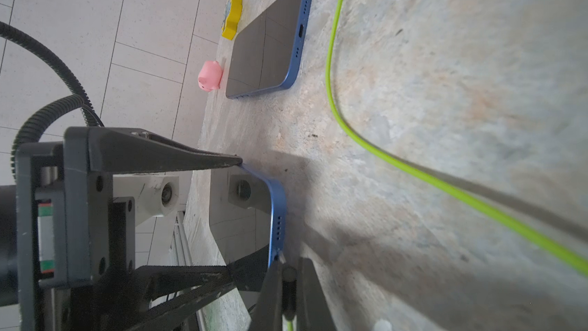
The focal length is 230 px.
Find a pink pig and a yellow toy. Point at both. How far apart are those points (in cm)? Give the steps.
Pink pig: at (210, 76), depth ≈ 35.4 cm
Yellow toy: at (232, 16), depth ≈ 32.6 cm
Gap in the image plane ≈ 8.2 cm
Depth gap = 35.4 − 32.6 = 2.8 cm
Distance = √(gap in the image plane² + depth gap²) = √(8.2² + 2.8²) = 8.7 cm
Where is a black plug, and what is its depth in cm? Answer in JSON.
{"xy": [287, 272], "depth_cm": 9.0}
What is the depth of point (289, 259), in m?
0.13
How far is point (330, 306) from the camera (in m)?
0.10
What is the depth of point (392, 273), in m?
0.08
